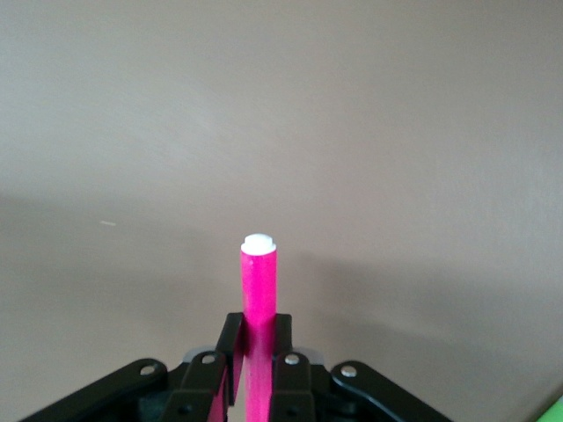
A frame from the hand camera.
Distance between the pink pen at 257,300 and the spot at pixel 514,338 please
1: 0.085 m
2: 0.303 m
3: 0.130 m
4: 0.199 m
Answer: 4
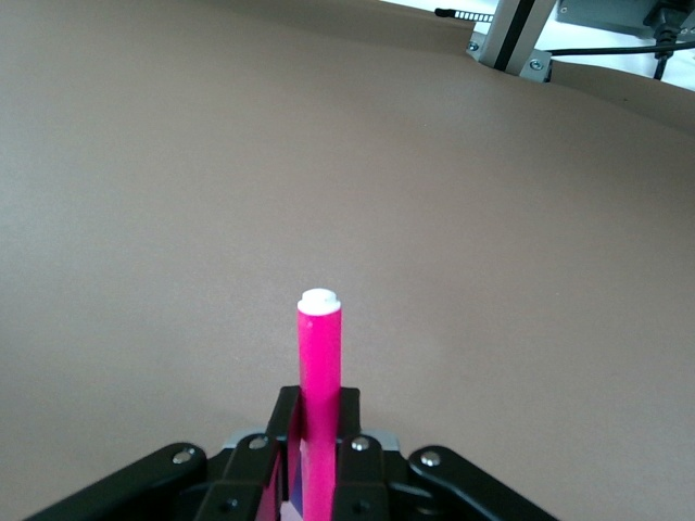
Distance between the pen at 319,369 and the spot at pixel 412,359 please
1: 0.259 m
2: 0.167 m
3: 0.107 m
Answer: 2
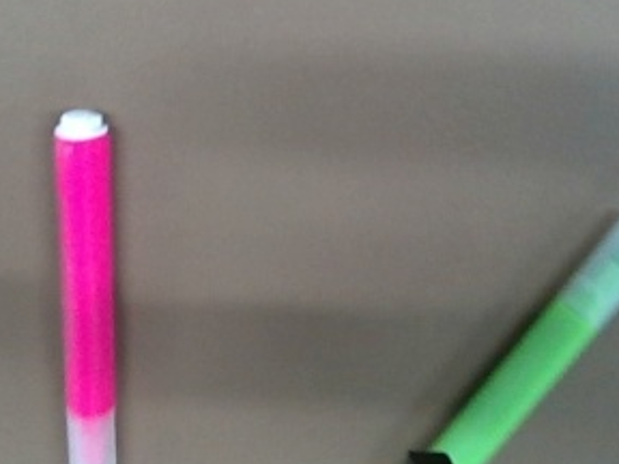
Distance between the spot at pixel 353,168 and the light green pen at 531,370 please
1: 0.087 m
2: 0.396 m
3: 0.041 m
4: 0.186 m
Answer: 1
